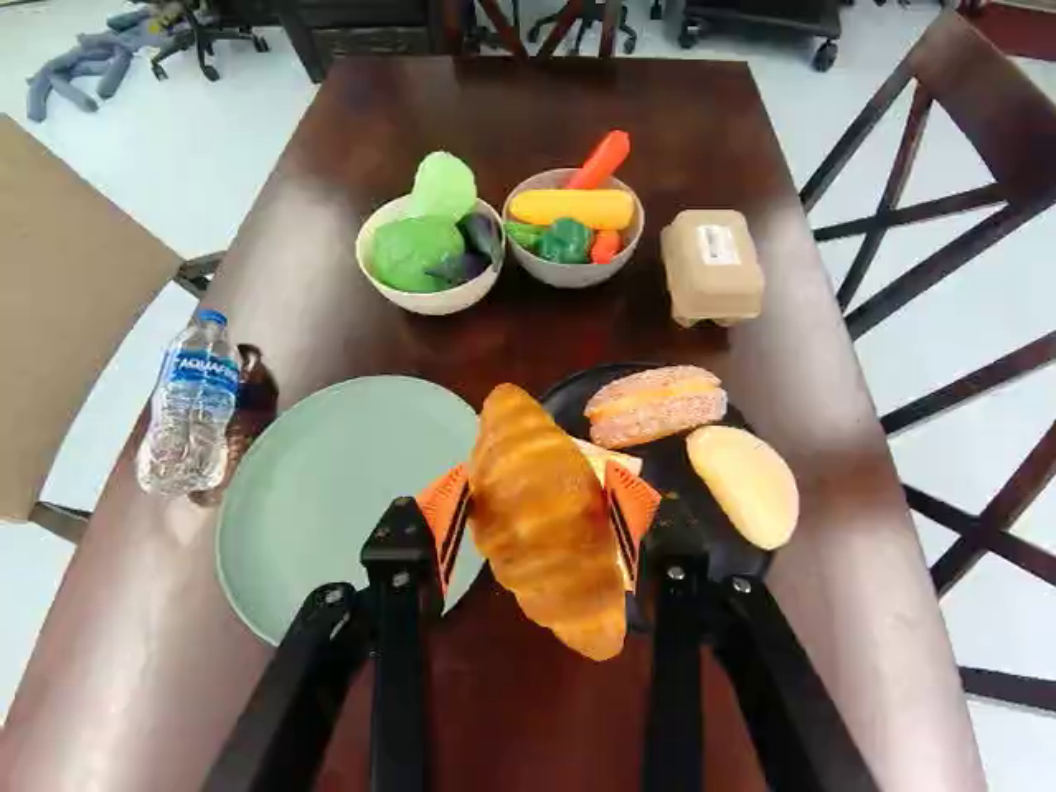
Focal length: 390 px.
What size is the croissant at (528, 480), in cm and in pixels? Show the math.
Actual size ~ 13.4 cm
Opposite edges: (502, 384), (576, 650)
Size in pixels = sqrt((576 - 502)**2 + (650 - 384)**2) = 276 px
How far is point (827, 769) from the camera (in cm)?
7.6
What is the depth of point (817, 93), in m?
2.047
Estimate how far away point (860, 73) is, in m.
2.150
